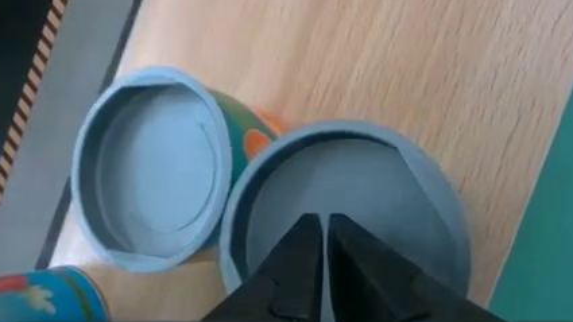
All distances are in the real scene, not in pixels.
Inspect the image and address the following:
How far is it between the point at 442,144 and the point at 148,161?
0.098 metres

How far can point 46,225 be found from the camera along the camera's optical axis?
5.388 ft

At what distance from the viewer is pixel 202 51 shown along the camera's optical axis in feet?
0.646

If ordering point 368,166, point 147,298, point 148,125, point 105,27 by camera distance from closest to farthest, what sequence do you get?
point 368,166 → point 148,125 → point 147,298 → point 105,27

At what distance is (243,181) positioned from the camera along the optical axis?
11.6 centimetres

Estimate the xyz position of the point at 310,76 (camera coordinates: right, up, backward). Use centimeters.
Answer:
(1.0, 3.4, -17.4)

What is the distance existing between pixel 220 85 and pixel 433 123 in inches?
3.60

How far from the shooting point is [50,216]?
1641 millimetres

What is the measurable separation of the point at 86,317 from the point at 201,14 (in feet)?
0.471

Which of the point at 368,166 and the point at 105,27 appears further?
the point at 105,27

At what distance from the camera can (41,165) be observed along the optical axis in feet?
5.571

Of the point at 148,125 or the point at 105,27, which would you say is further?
the point at 105,27

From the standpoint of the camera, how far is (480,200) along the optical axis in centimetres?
14.3

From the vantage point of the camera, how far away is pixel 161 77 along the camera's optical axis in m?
0.132

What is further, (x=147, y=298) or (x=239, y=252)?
(x=147, y=298)

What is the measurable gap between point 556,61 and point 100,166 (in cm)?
15.1

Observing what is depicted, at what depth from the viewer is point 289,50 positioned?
0.586ft

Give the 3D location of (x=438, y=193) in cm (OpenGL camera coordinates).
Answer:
(3.6, -0.8, -10.3)

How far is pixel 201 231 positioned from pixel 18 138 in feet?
6.507

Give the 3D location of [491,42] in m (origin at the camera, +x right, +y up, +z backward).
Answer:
(0.069, 0.040, -0.146)

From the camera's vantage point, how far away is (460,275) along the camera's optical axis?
0.334ft

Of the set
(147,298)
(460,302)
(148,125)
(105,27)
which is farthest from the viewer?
(105,27)

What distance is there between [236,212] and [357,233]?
3.7 cm
